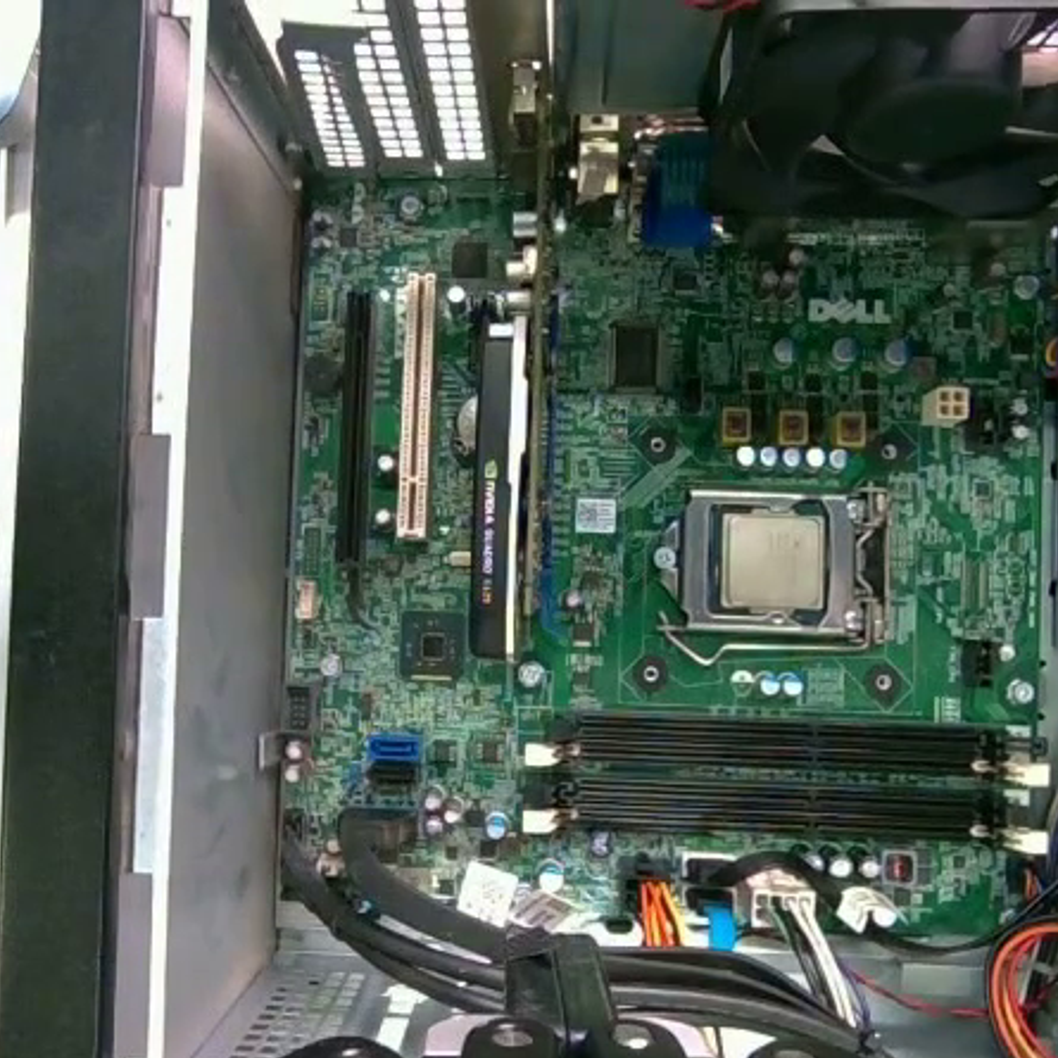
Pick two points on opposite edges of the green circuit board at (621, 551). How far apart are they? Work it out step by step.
Physical size ≈ 24.5 cm
Edges: (292, 535), (1038, 572)
Size in the image = √((1038 - 292)² + (572 - 535)²) = 747 px
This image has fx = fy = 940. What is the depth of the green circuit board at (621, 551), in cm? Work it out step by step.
Distance = focal length × physical size / size in the image = 940 × 24.5 / 747 = 30.8 cm
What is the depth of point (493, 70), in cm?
25.3
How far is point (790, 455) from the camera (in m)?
0.301
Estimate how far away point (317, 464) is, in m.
0.316
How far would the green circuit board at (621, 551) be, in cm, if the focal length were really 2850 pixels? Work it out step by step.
Distance = focal length × physical size / size in the image = 2850 × 24.5 / 747 = 93.5 cm
